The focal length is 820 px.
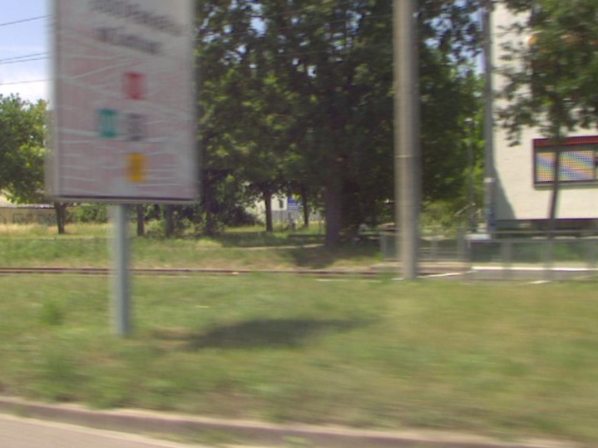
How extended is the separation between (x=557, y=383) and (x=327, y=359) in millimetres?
1896

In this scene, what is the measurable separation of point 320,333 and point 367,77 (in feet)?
56.4

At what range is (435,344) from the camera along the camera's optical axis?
818 cm

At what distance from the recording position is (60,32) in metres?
7.71

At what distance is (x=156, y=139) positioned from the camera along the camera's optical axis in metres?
9.07

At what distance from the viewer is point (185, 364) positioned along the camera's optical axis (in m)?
7.15

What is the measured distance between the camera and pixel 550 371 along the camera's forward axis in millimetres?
6977

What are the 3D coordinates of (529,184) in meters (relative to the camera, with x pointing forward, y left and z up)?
(35.54, -9.51, 1.58)

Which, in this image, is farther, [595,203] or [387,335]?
[595,203]

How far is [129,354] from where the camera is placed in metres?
7.03

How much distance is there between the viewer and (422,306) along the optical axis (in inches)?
384

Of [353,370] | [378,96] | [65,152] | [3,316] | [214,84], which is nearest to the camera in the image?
[353,370]

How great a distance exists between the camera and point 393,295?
38.2 feet

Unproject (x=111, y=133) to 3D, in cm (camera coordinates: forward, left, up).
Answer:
(837, 197, 91)

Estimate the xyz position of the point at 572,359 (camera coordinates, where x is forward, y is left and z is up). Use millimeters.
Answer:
(7146, -2267, -1092)

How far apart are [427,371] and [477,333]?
2.36 meters

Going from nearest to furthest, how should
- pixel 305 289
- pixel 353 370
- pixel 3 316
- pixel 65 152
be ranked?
1. pixel 353 370
2. pixel 65 152
3. pixel 3 316
4. pixel 305 289

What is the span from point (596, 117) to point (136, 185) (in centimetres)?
2045

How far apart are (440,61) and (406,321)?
994 inches

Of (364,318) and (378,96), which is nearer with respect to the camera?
(364,318)

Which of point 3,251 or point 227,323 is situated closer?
point 227,323

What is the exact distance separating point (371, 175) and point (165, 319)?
2472 centimetres

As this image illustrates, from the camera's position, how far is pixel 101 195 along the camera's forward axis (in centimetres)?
823
